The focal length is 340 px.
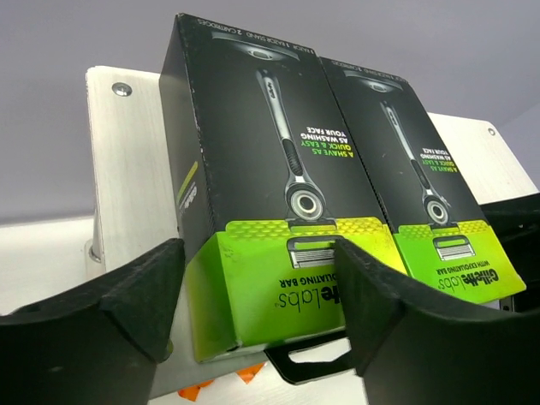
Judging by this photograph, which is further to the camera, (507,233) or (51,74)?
(51,74)

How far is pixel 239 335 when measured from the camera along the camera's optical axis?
0.387 feet

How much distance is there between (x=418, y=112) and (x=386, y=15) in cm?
15.3

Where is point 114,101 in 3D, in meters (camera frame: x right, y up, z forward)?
(-0.099, 0.064, 0.213)

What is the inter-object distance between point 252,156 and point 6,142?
31.1 centimetres

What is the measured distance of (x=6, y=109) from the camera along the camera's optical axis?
0.983ft

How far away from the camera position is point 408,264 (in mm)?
173

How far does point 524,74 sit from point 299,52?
1.805ft

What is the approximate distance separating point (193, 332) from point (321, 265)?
0.067 metres

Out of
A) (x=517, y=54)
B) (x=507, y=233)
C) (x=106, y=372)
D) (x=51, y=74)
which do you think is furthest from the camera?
(x=517, y=54)

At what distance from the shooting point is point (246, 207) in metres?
0.145

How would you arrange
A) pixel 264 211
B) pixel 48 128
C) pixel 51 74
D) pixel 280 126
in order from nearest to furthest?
pixel 264 211, pixel 280 126, pixel 51 74, pixel 48 128

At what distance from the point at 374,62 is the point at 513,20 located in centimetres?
19.5

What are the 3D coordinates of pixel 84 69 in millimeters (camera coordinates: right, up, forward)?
(-163, 117, 294)

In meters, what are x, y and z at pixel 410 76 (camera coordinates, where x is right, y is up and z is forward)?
(0.195, 0.175, 0.463)

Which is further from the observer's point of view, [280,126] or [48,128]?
[48,128]

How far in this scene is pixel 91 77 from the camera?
0.215 metres

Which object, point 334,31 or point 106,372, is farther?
point 334,31

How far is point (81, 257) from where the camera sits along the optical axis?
471 mm

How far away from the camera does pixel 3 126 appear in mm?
316

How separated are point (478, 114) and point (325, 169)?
2.054ft

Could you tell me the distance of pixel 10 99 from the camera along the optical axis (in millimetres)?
293

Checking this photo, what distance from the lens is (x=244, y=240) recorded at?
137 millimetres
